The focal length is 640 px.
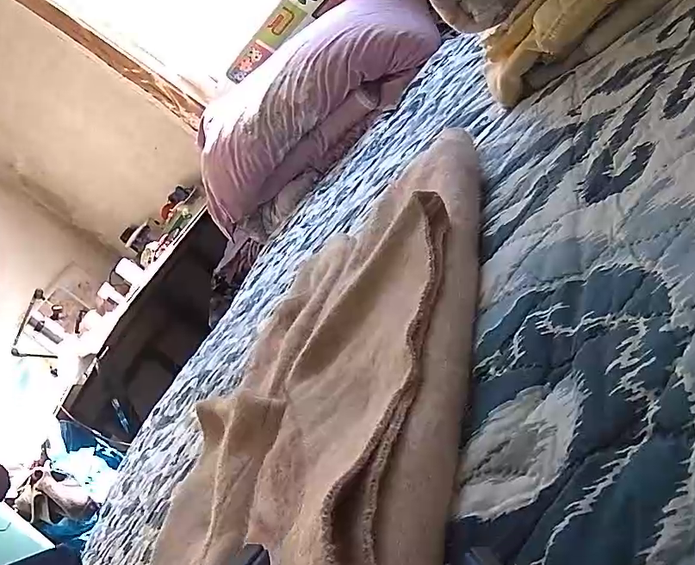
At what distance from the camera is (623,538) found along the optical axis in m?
0.13

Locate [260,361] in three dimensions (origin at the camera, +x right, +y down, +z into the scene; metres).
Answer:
(-0.065, 0.058, 0.477)

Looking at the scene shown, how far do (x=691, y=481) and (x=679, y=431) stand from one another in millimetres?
16

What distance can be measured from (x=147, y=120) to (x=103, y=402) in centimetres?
104.9

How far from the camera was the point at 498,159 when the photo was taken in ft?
1.39

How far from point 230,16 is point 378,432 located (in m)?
2.00

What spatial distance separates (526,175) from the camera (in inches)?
13.88

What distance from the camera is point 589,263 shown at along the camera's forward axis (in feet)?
0.76

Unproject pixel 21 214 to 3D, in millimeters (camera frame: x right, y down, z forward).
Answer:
(-1305, -323, 2364)

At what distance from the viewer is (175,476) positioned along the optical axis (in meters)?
0.58

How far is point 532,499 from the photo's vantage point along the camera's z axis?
0.17 metres

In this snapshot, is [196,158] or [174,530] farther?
[196,158]

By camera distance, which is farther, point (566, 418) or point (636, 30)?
point (636, 30)

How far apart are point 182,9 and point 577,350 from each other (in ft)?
6.88

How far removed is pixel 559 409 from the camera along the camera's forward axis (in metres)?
0.18

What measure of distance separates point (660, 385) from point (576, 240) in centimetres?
10.4

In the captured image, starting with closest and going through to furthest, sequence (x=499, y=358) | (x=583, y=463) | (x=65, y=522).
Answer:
(x=583, y=463) < (x=499, y=358) < (x=65, y=522)

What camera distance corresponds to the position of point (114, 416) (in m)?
1.65

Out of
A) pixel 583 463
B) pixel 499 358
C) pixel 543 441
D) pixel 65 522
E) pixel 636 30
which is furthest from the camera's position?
pixel 65 522

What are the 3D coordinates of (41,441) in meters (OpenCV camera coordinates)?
(-0.785, 0.375, 1.472)

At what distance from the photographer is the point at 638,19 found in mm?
390

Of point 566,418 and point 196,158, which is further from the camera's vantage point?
point 196,158

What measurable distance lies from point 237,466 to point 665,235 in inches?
8.90
